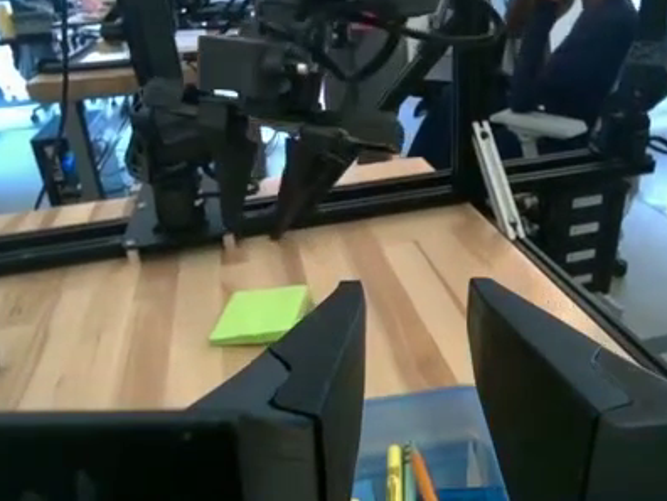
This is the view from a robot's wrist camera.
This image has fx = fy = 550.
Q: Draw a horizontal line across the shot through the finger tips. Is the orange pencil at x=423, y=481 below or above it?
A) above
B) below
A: B)
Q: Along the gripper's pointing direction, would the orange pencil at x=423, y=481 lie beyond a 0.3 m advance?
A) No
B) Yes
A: A)
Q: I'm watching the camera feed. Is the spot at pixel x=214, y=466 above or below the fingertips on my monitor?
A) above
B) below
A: B)
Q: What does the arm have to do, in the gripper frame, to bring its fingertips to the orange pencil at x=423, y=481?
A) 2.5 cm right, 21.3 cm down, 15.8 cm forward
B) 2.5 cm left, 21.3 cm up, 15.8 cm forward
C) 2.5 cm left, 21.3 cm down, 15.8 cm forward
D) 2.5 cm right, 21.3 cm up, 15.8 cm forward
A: A)
